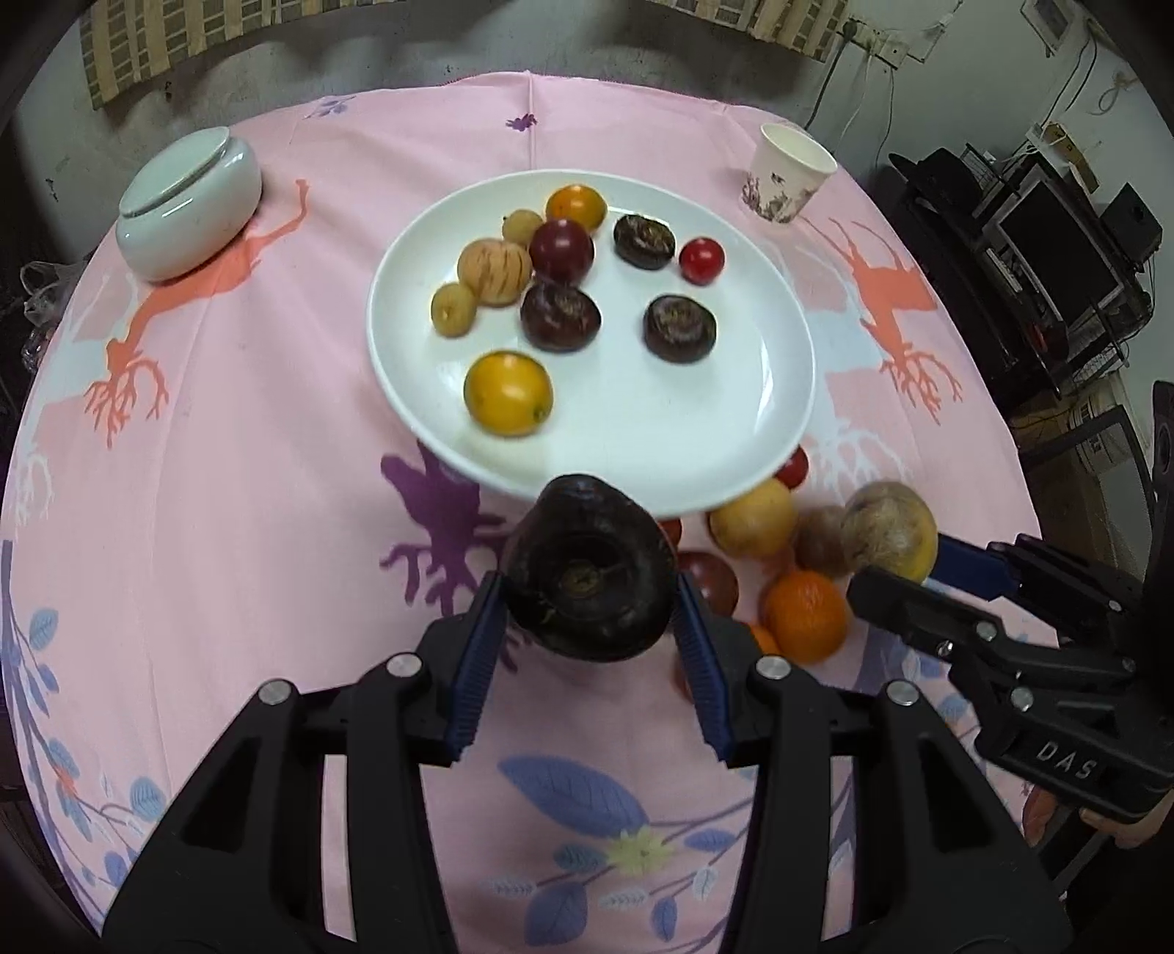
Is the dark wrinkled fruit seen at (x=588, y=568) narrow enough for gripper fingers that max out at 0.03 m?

No.

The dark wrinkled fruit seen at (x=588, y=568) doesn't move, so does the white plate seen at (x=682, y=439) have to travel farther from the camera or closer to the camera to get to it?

closer

